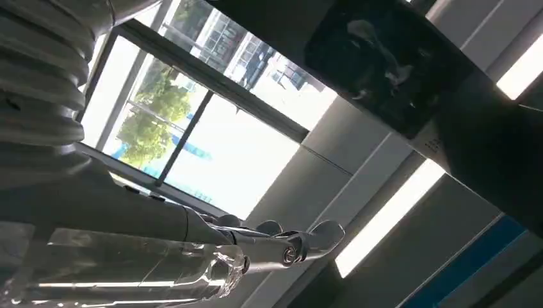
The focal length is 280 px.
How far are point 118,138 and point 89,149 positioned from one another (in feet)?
0.866

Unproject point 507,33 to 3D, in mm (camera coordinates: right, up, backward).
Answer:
(1698, 880, -1979)

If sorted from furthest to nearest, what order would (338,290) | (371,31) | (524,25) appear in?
(338,290), (524,25), (371,31)

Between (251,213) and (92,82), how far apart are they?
1.748 m

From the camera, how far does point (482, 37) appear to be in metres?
1.984

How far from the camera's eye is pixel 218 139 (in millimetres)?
2544

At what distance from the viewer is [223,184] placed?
2.687 meters

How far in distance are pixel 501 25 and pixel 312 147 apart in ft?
5.282

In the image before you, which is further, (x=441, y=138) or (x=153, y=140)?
(x=153, y=140)

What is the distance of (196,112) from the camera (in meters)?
2.434

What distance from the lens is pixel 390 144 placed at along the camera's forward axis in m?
2.184

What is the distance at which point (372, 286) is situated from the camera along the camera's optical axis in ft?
7.952

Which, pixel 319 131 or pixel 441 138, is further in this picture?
pixel 319 131

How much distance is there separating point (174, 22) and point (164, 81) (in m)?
0.485

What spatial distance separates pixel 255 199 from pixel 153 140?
1.104 metres

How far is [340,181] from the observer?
238.3 centimetres

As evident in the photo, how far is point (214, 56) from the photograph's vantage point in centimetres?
239.0

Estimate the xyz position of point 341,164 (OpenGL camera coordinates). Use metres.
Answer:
(0.590, -0.073, -2.350)

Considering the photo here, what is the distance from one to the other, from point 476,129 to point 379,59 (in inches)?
7.81

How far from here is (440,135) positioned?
0.425 meters

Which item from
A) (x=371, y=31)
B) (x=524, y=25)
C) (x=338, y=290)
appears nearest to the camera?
(x=371, y=31)

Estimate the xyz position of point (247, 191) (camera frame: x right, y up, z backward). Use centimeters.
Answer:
(-24.1, -35.1, -273.6)

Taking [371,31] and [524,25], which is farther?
[524,25]
